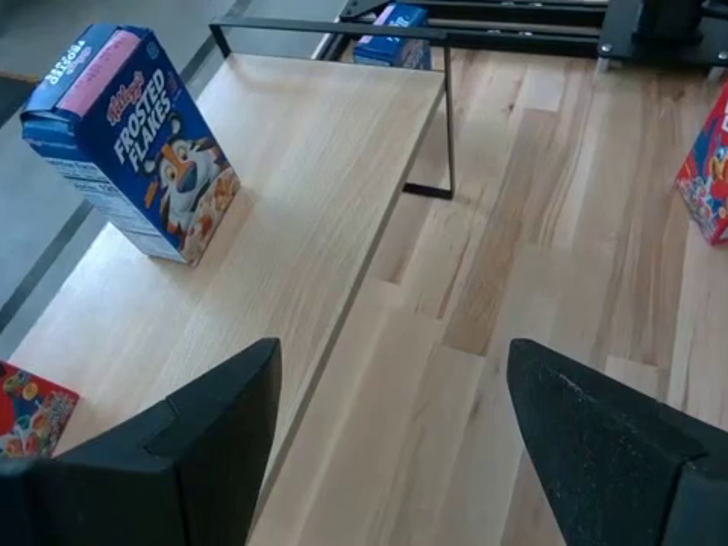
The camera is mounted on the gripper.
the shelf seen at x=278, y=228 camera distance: 320 mm
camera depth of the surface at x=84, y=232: 1756 mm
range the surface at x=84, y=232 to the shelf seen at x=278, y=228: 1731 mm
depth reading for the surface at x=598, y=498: 74 mm
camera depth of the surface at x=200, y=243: 316 mm
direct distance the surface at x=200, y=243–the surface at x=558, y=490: 275 mm
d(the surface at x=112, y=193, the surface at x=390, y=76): 222 mm
